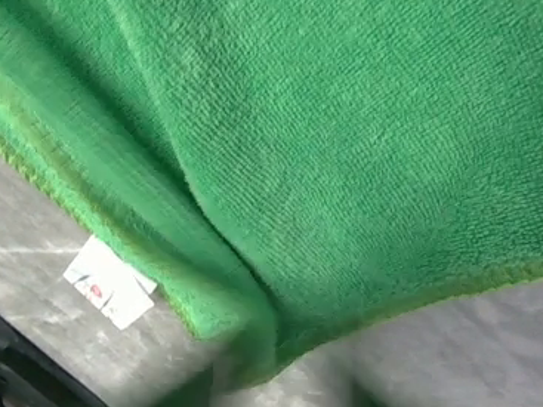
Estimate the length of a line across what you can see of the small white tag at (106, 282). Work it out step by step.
Real size ≈ 2.9 cm
Edge pixels: (74, 258), (145, 311)
Size in the image = sqrt((145 - 74)^2 + (311 - 258)^2) = 89 px
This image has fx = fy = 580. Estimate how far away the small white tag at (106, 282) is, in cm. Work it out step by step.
Distance from the camera = focal length * real size / size in the image = 580 * 2.9 / 89 = 18.9 cm
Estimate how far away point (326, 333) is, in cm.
14.8
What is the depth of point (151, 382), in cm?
23.5
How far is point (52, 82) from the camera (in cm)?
12.8
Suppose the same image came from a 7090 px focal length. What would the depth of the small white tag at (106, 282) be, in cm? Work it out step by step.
Distance from the camera = focal length * real size / size in the image = 7090 * 2.9 / 89 = 231.0 cm
